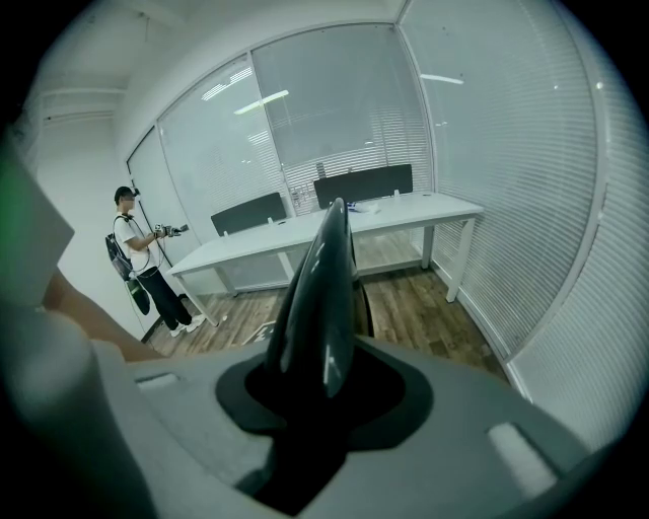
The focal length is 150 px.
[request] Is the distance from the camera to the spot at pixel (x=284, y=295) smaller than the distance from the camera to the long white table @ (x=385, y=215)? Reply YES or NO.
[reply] NO.
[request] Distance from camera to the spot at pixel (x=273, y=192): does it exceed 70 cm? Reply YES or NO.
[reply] YES.
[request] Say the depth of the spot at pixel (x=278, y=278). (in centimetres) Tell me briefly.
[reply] Estimated at 169.1 cm.
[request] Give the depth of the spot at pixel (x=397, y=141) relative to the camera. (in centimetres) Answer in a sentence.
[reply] It's roughly 96.2 cm from the lens.
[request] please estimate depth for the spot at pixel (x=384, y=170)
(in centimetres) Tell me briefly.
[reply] Around 105.3 cm.
